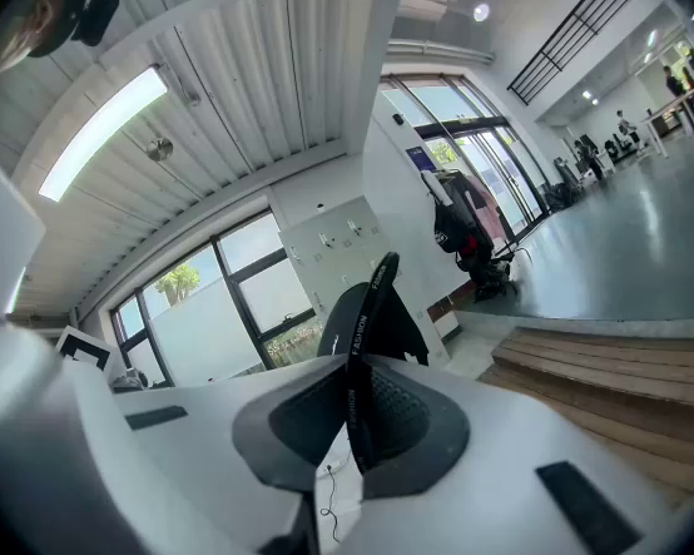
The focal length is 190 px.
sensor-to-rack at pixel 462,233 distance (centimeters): 157
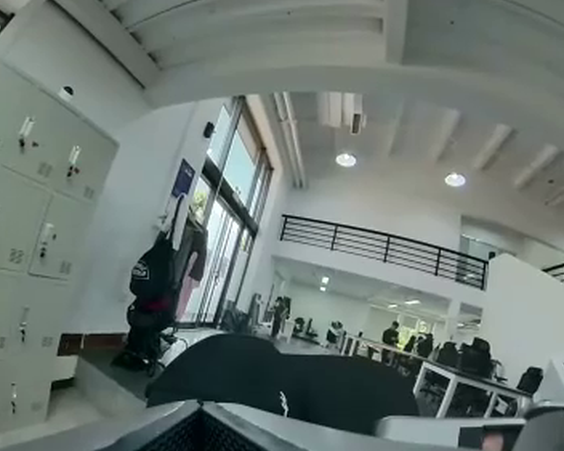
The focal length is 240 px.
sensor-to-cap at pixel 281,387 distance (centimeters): 17
